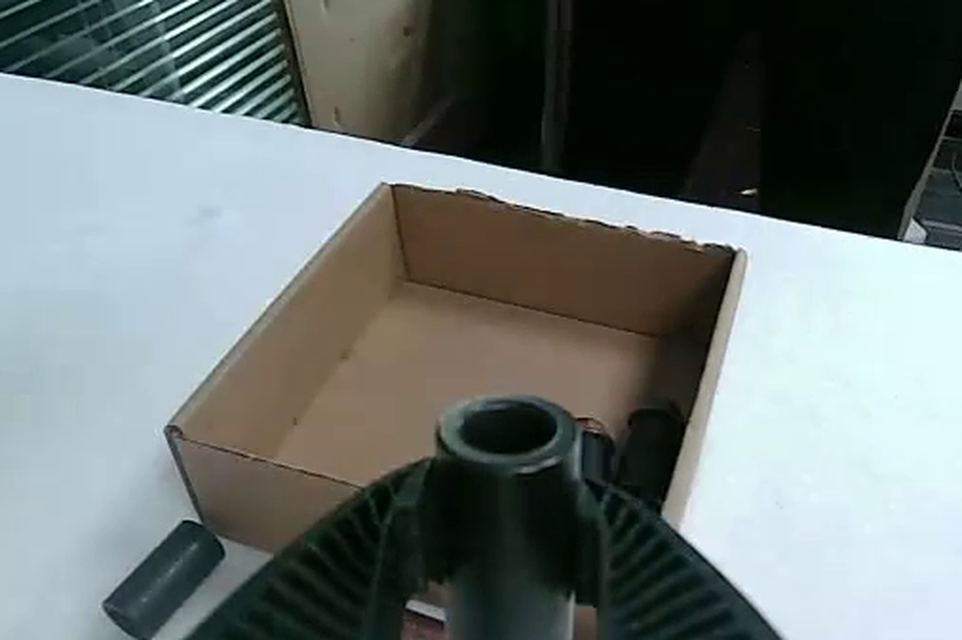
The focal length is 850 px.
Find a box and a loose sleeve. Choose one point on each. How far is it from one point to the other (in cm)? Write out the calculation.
Box: at (280, 481), depth ≈ 25.8 cm
Loose sleeve: at (162, 578), depth ≈ 25.9 cm
Difference in the image plane ≈ 4.6 cm
Depth difference = 25.9 - 25.8 = 0.1 cm
Distance = √(difference in the image plane² + depth difference²) = √(4.6² + 0.1²) = 4.6 cm
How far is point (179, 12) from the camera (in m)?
0.945
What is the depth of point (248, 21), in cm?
101.8
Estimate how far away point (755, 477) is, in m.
0.313
